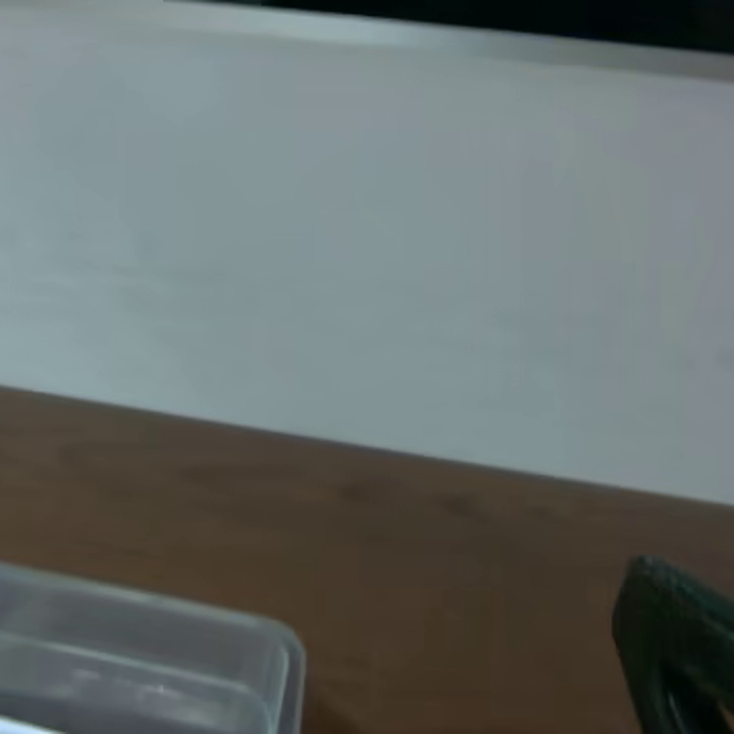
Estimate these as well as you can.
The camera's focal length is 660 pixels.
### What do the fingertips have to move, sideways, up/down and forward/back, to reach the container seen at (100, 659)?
Left: 8.7 centimeters / down: 18.0 centimeters / forward: 14.8 centimeters.

